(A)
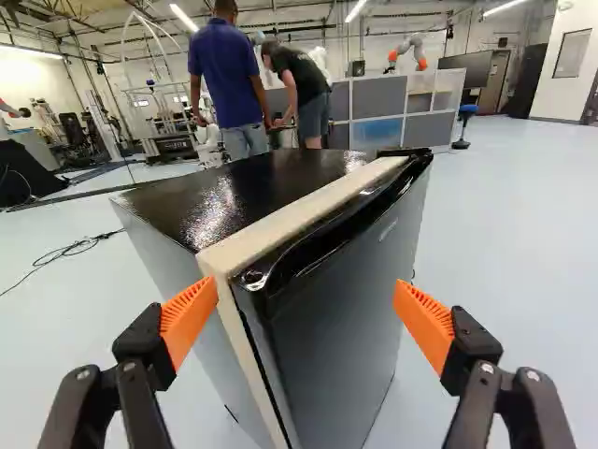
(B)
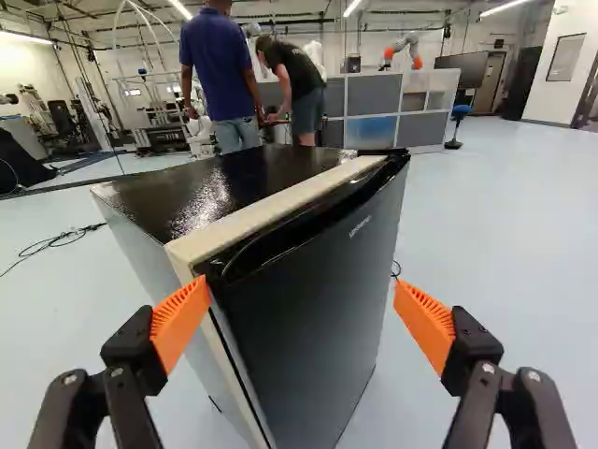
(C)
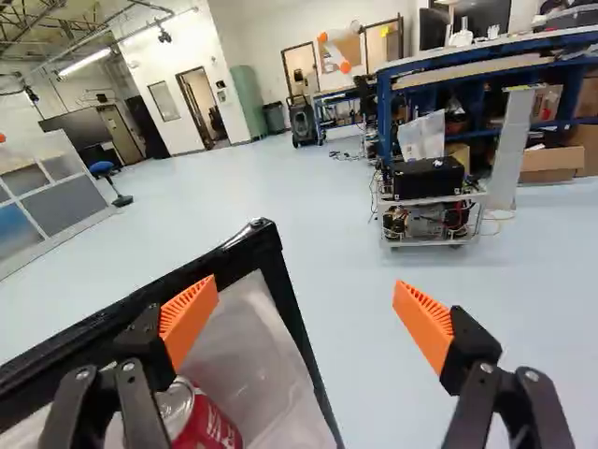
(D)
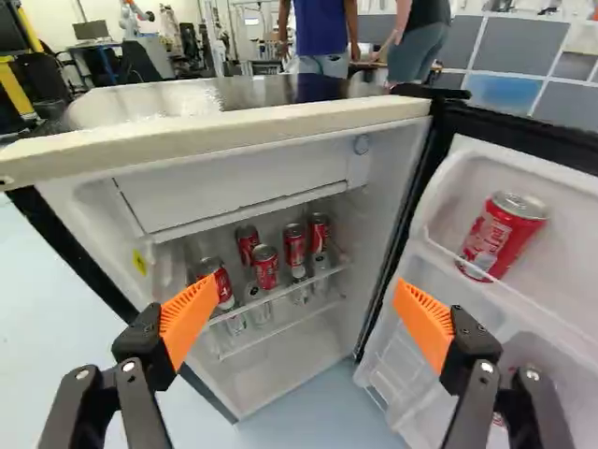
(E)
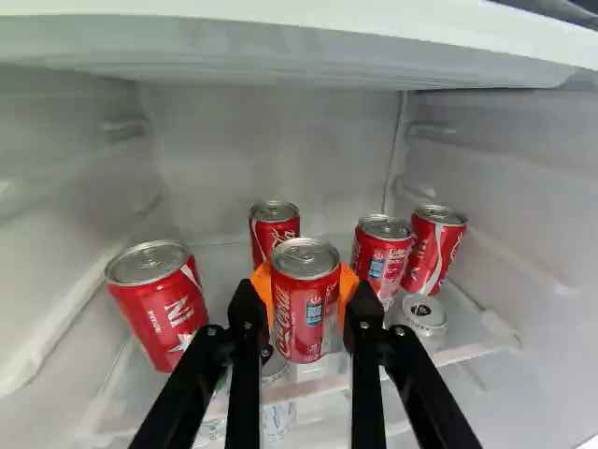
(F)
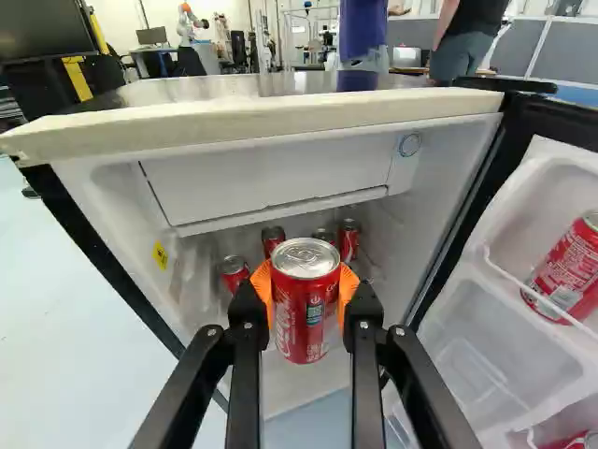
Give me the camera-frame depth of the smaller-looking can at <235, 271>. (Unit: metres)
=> 0.44 m
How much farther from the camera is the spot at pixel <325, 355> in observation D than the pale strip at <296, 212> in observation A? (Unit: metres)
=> 0.53 m
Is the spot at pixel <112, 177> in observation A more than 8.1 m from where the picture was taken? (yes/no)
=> no
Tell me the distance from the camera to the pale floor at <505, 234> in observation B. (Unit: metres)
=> 1.58 m
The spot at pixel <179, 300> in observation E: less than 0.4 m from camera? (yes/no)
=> yes
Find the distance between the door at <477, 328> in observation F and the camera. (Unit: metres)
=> 0.29 m
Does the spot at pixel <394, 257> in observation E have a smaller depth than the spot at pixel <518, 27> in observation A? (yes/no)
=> yes
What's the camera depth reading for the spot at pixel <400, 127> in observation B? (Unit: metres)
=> 3.54 m
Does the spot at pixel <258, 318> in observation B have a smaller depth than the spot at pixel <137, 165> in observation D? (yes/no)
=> no
